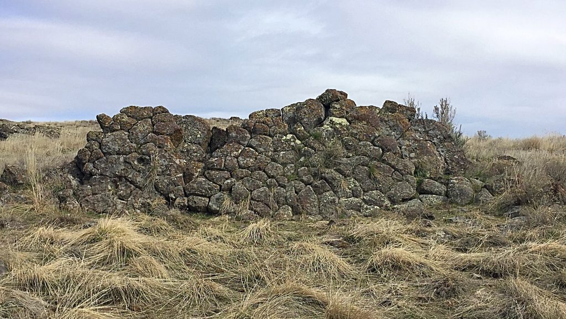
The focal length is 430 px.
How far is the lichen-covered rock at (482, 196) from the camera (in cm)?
755.5
